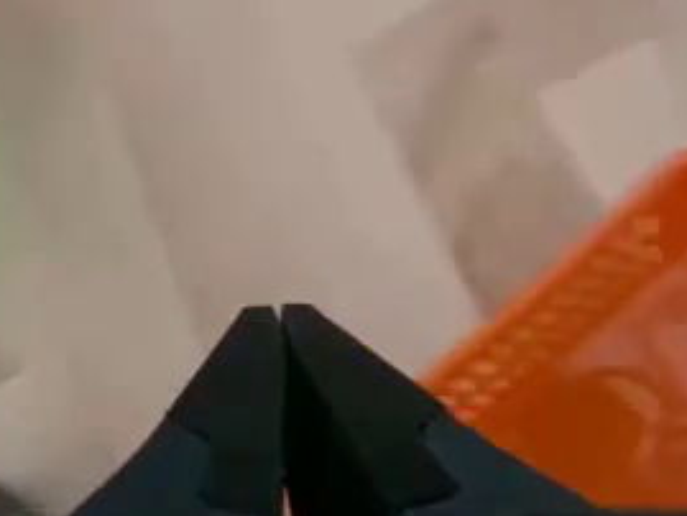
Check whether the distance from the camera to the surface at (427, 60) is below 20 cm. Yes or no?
No.
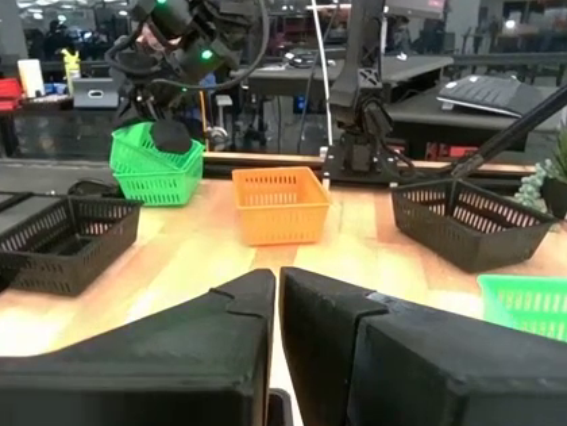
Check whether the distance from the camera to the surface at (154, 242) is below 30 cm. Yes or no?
No.
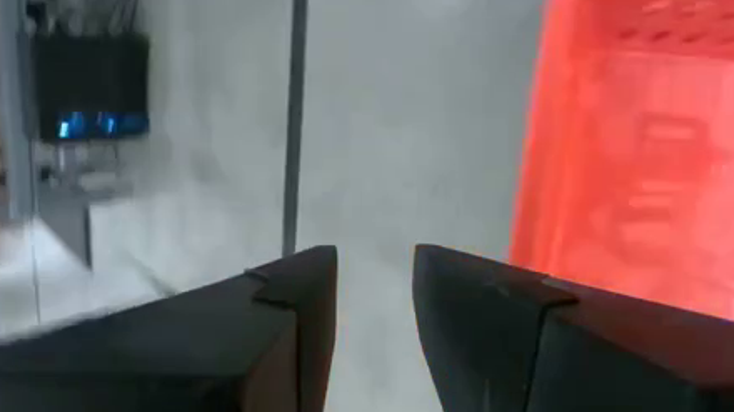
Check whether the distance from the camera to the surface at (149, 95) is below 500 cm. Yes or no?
Yes.
